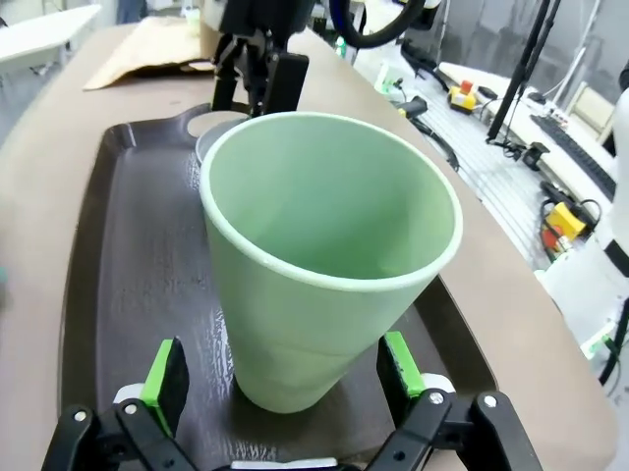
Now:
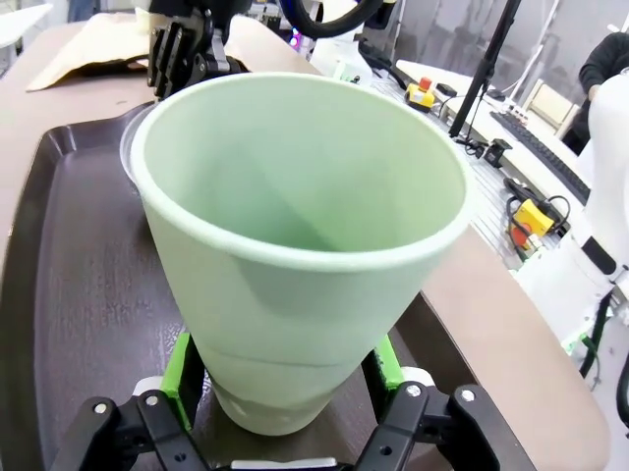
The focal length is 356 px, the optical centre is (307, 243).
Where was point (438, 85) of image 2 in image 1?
[479, 88]
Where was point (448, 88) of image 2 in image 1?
[489, 91]
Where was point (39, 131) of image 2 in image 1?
[101, 128]
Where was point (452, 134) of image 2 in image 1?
[490, 138]
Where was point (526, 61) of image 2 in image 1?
[570, 63]
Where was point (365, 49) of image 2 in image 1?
[409, 51]
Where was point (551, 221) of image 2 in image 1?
[582, 224]
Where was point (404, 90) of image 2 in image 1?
[446, 92]
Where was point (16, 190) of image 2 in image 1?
[79, 180]
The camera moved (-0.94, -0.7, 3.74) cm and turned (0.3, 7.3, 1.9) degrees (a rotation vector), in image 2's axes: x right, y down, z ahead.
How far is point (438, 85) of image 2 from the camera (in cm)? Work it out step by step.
Same point in image 1: (479, 88)
Lens distortion: too large to triangulate
Estimated depth ~ 102.6 cm
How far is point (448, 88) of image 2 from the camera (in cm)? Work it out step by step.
Same point in image 1: (489, 91)
Lens distortion: too large to triangulate
Estimated depth ~ 101.6 cm
